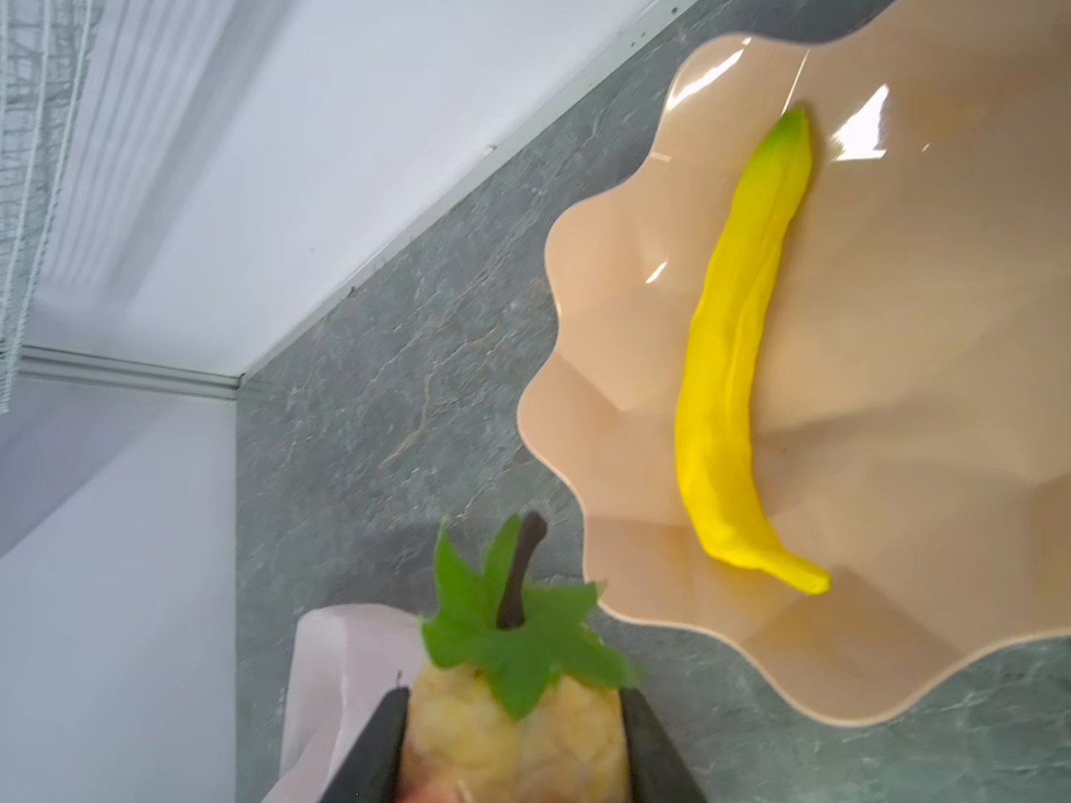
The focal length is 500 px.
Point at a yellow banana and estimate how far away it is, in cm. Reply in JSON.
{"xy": [732, 372], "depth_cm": 23.8}
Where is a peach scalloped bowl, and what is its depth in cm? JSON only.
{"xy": [949, 465], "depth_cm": 19.4}
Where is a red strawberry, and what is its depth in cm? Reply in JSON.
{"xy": [513, 746], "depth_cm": 7.1}
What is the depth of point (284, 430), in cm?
64.9
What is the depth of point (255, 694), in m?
0.65
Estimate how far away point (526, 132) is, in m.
0.39
